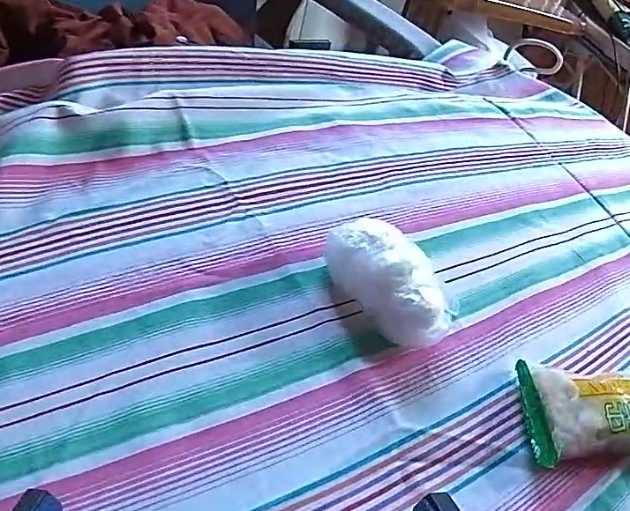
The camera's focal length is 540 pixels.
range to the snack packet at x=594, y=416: 0.236 meters
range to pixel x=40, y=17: 0.467 meters
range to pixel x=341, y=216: 0.323 meters
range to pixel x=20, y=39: 0.454 meters
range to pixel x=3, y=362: 0.198 meters
